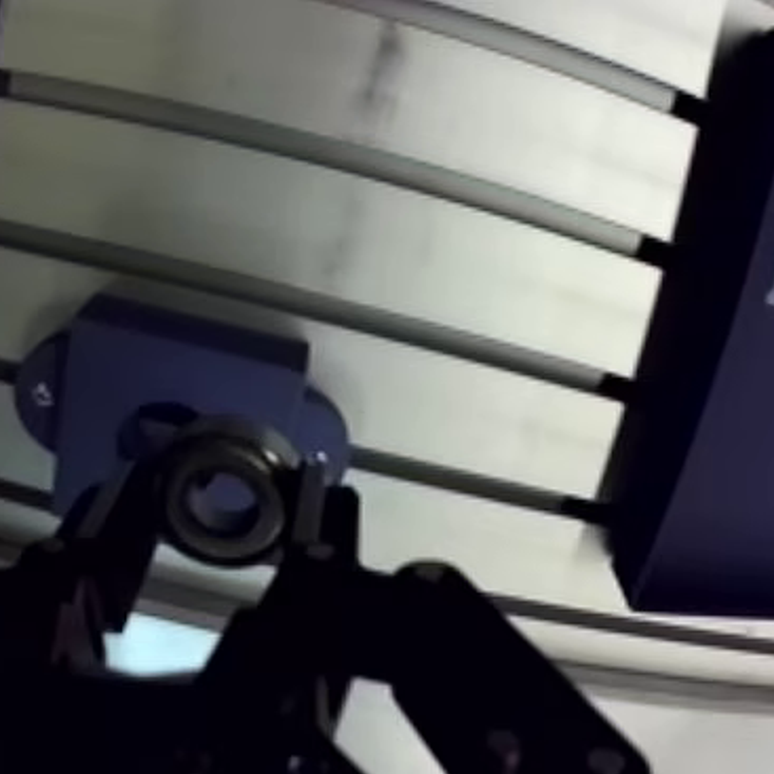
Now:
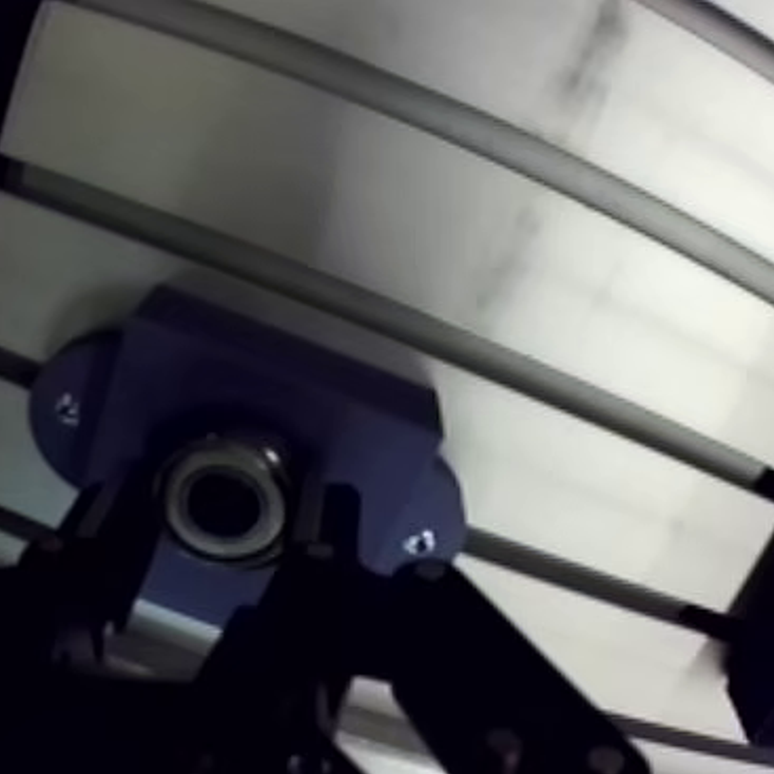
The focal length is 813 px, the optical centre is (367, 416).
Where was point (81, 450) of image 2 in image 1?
[54, 422]
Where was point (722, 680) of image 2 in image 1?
[607, 560]
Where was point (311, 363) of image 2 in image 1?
[208, 334]
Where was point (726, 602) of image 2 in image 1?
[592, 490]
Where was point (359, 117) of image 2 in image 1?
[215, 149]
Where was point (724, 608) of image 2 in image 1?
[591, 495]
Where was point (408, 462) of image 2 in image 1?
[283, 395]
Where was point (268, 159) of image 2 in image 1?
[158, 190]
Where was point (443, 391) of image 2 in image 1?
[315, 342]
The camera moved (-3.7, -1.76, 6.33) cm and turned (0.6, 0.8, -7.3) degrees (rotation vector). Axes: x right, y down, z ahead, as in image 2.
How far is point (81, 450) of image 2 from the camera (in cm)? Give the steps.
Same point in image 1: (54, 422)
Lens distortion: too large to triangulate
Estimated depth ≈ 20.0 cm
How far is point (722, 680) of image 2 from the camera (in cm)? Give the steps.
Same point in image 1: (607, 560)
Lens distortion: too large to triangulate
Estimated depth ≈ 24.5 cm
